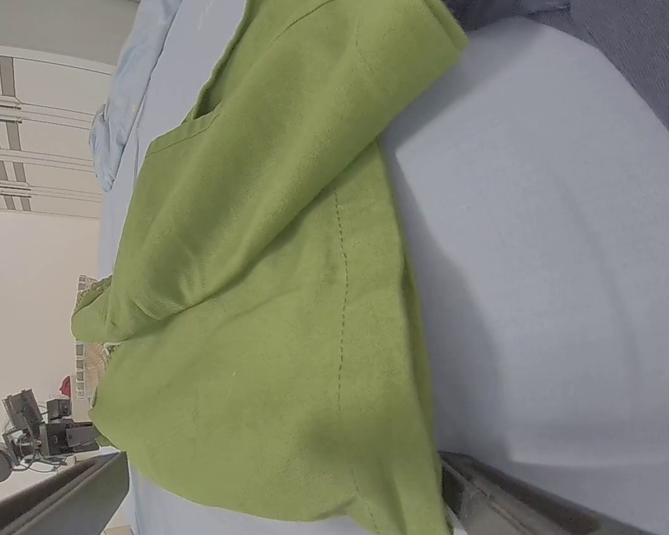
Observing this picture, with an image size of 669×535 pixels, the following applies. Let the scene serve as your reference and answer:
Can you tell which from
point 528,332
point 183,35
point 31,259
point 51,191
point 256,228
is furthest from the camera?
point 31,259

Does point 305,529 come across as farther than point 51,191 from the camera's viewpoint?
No

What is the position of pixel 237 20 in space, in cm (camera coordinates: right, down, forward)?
(-7.0, -20.3, 22.8)

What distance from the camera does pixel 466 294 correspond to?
84mm

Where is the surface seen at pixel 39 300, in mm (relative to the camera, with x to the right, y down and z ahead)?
(-2389, 225, 2025)

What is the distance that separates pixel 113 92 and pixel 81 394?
0.789m

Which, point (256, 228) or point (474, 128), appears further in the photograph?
point (256, 228)

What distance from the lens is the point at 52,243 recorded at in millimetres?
2129

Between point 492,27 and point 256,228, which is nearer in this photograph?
point 492,27

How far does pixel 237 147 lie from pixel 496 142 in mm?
90

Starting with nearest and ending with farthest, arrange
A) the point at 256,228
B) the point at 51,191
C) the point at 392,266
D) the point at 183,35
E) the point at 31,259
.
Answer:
the point at 392,266, the point at 256,228, the point at 183,35, the point at 51,191, the point at 31,259

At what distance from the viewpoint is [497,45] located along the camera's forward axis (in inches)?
3.20

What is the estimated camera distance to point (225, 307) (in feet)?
0.484

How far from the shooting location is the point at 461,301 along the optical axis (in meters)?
0.085

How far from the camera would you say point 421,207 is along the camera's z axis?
0.317 ft

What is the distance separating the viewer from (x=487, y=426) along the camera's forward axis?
74mm

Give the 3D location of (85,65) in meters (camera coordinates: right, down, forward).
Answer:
(-0.926, -0.829, 0.959)

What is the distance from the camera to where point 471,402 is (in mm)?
78

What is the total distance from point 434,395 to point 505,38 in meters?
0.100

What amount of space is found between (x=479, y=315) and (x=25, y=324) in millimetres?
3144

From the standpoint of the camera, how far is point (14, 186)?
4.766ft

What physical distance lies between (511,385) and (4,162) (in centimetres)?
226.3
